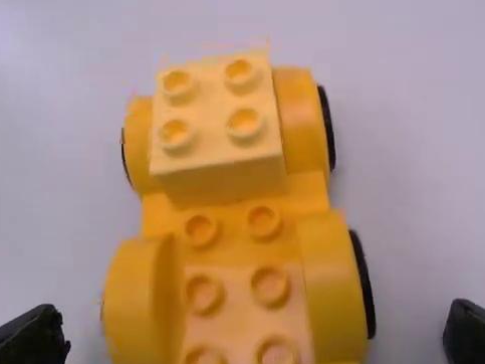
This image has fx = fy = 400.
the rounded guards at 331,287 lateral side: right
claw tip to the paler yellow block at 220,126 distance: 1.9 in
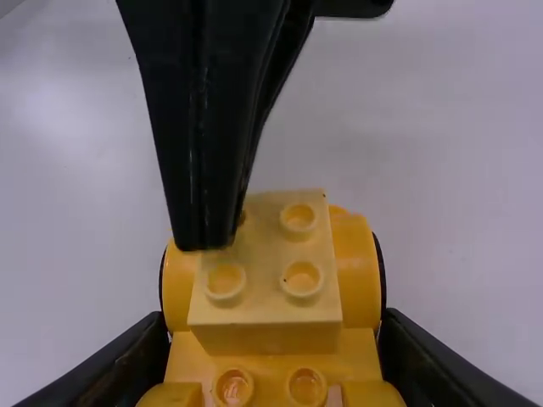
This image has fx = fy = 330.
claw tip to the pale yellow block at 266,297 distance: 1.0 in
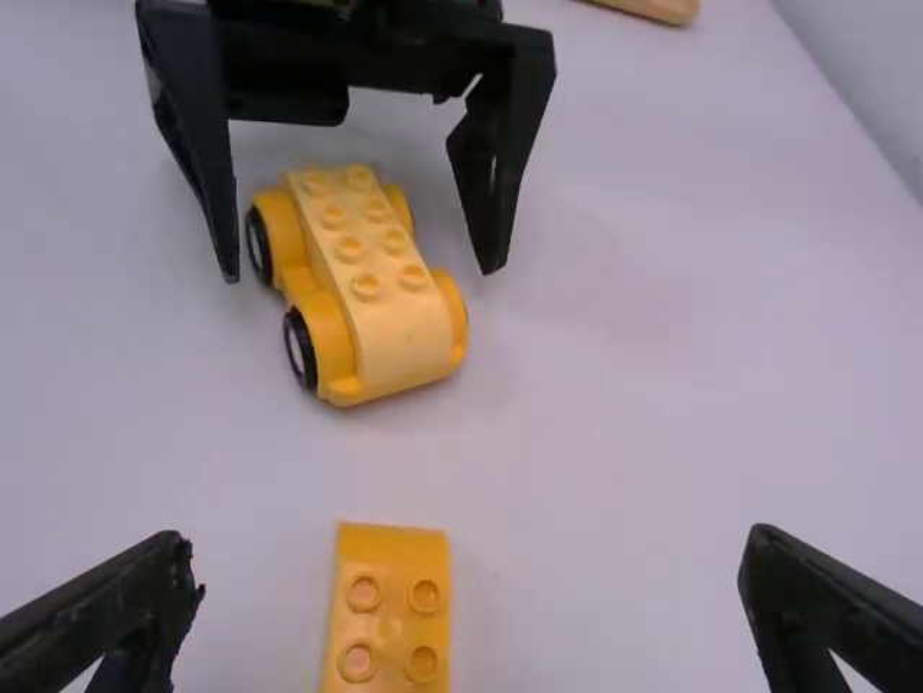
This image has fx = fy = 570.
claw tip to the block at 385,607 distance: 2.5 in
